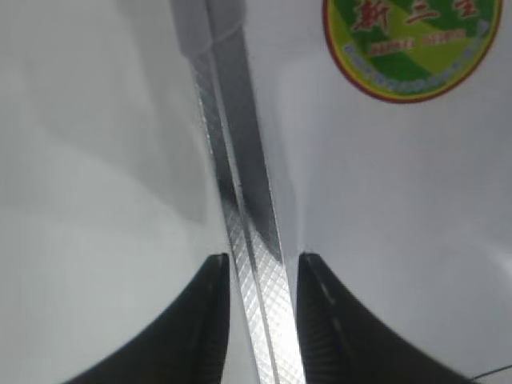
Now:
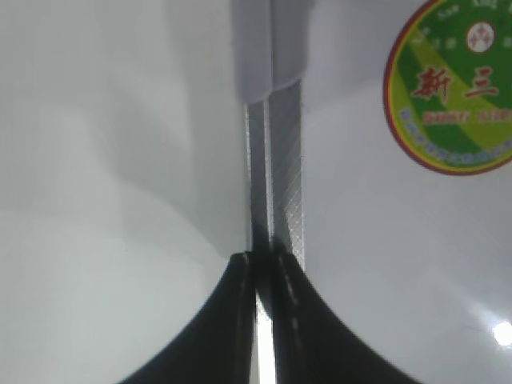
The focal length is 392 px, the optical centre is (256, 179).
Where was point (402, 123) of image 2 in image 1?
[348, 58]
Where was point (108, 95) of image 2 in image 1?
[65, 69]
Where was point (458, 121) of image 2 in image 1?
[402, 48]
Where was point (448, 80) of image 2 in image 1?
[386, 9]
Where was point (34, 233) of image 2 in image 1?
[21, 208]
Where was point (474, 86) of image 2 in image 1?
[414, 12]
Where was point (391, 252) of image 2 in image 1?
[359, 188]
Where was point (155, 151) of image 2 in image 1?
[119, 117]
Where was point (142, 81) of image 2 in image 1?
[95, 51]
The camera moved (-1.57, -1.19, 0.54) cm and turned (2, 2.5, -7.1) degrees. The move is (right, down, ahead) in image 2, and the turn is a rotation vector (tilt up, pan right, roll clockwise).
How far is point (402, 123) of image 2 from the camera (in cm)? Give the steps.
Same point in image 1: (348, 58)
Lens distortion: small
Corrected for the turn = (348, 58) rotated by (-2, -2.5, 7.1) degrees = (342, 85)
Disparity in x = 342 − 402 = -60 px
Pixels from centre = 342 − 256 = 86 px
Depth = (focal length × move right − pixels from centre × move ahead) / disparity = (392 × (-1.57) − 86 × 0.54) / (-60) = (-615.44 − 46.44) / (-60) = -661.88 / (-60) = 11.0 cm
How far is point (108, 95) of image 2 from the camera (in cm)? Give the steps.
Same point in image 1: (65, 69)
Lens distortion: small
Corrected for the turn = (65, 69) rotated by (-2, -2.5, 7.1) degrees = (60, 57)
Disparity in x = 60 − 108 = -48 px
Pixels from centre = 60 − 256 = -196 px
Depth = (focal length × move right − pixels from centre × move ahead) / disparity = (392 × (-1.57) − (-196) × 0.54) / (-48) = (-615.44 − (-105.84)) / (-48) = -509.6 / (-48) = 10.6 cm
